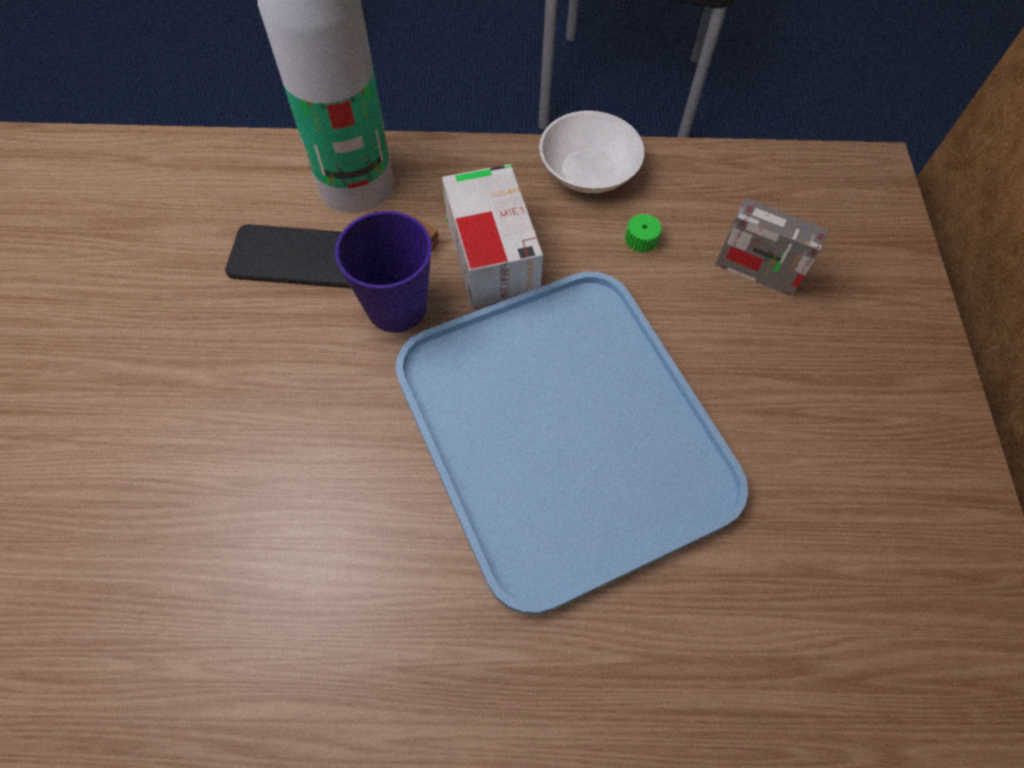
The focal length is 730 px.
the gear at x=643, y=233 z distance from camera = 78.7 centimeters
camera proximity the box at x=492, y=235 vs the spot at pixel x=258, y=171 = the box at x=492, y=235
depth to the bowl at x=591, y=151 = 86.5 centimeters
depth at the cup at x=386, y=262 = 74.7 centimeters
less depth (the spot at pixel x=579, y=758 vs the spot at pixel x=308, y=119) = the spot at pixel x=579, y=758
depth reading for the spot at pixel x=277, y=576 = 63.4 centimeters
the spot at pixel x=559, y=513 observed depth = 66.0 centimeters
